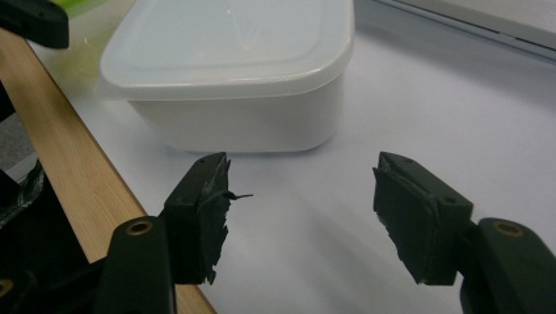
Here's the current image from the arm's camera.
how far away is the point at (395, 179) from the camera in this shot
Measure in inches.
Around 3.4 in.
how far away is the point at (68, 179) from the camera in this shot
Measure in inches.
Around 8.1 in.
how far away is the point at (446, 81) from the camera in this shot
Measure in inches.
Around 7.2 in.
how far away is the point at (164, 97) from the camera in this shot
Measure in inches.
Around 5.0 in.
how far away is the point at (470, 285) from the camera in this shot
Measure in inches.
Around 2.6 in.
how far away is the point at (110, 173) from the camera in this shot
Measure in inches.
Around 7.9 in.
